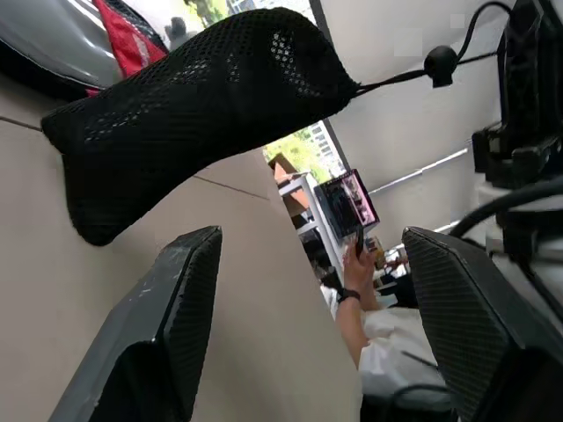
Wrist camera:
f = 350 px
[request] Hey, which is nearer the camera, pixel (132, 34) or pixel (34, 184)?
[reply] pixel (34, 184)
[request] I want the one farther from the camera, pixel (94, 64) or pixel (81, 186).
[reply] pixel (94, 64)
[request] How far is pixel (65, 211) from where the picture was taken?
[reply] 189 mm
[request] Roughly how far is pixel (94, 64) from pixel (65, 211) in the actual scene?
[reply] 131 mm
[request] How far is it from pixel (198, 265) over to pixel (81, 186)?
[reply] 142 mm
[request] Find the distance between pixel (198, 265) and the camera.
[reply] 77 mm
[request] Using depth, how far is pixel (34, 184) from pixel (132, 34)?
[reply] 207 mm
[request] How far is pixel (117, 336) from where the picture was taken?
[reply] 60 mm
